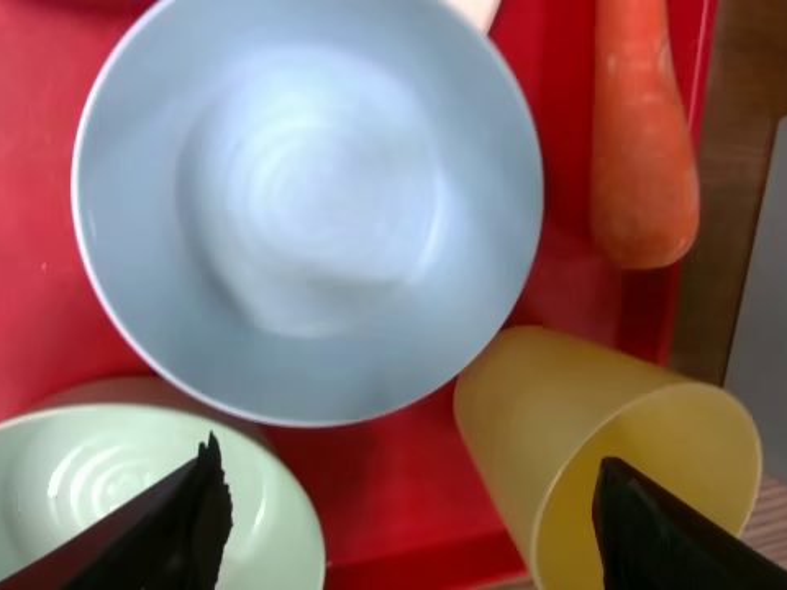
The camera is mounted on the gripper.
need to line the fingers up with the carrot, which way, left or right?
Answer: right
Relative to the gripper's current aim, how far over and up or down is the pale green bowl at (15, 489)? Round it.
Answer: 13 cm to the left, 6 cm down
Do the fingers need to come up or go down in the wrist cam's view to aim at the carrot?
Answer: up
